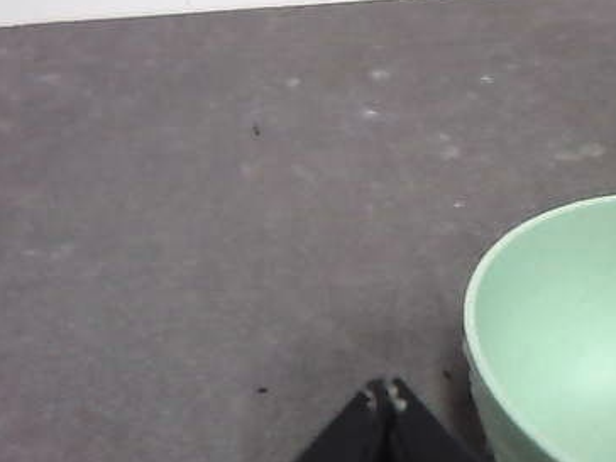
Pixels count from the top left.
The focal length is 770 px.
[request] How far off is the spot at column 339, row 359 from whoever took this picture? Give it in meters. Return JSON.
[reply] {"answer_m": 0.321}
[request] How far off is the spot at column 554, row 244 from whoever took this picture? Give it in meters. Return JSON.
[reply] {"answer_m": 0.261}
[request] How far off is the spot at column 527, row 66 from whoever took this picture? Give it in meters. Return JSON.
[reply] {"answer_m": 0.590}
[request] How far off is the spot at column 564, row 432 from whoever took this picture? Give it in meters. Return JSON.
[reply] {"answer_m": 0.254}
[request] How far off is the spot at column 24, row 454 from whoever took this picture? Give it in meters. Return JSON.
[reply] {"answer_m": 0.294}
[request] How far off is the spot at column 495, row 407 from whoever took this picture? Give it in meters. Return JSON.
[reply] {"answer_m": 0.191}
